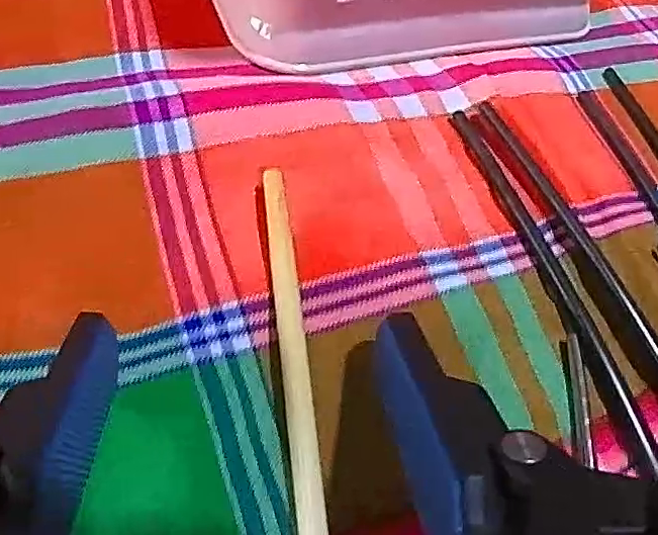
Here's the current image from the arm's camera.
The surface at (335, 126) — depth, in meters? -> The depth is 0.161 m.
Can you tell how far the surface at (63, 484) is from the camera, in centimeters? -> Its depth is about 8.1 cm.
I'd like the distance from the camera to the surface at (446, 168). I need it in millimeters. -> Approximately 163 mm.
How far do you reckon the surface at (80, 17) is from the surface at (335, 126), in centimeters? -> 8.2 cm
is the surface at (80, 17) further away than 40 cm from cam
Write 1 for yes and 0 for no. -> 0
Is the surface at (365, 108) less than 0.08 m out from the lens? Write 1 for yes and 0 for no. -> 0
